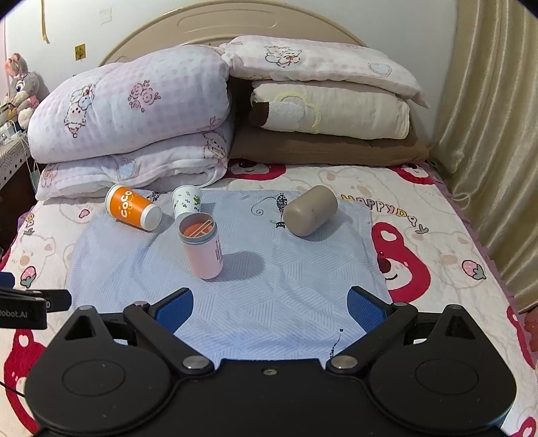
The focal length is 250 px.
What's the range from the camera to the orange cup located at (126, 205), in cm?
That's 49.4 cm.
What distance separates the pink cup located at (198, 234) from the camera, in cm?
Depth: 37.9 cm.
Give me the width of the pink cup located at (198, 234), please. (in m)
Best guess: 0.059 m.
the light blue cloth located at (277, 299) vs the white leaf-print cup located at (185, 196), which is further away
The white leaf-print cup, I'd say.
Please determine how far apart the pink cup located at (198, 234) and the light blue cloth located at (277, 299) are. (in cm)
I get 17.1 cm.
